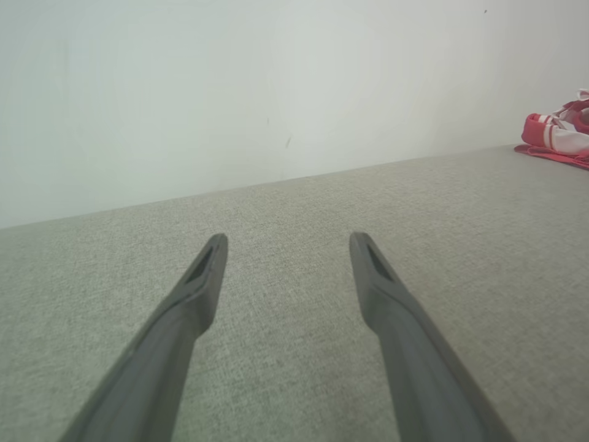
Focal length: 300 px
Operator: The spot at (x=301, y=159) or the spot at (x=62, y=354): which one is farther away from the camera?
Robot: The spot at (x=301, y=159)
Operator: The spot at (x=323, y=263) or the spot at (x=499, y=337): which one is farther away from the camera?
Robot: The spot at (x=323, y=263)
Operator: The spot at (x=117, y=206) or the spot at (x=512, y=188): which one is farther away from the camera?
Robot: The spot at (x=117, y=206)
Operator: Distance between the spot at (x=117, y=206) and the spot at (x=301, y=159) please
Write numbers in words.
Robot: Twenty-nine centimetres
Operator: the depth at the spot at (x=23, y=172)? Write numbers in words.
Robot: Thirty-five centimetres
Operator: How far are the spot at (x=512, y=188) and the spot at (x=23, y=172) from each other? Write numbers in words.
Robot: Fifty-five centimetres
